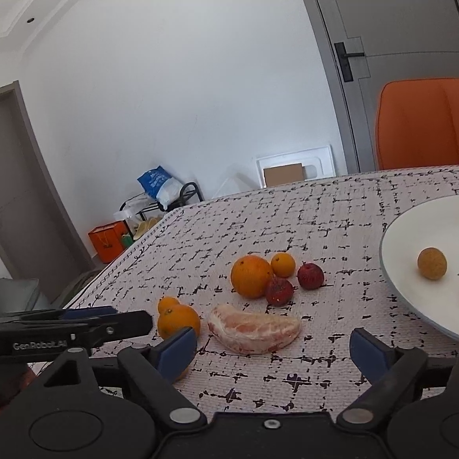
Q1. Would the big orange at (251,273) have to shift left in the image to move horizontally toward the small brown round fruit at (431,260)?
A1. no

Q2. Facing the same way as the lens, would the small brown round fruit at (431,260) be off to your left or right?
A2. right

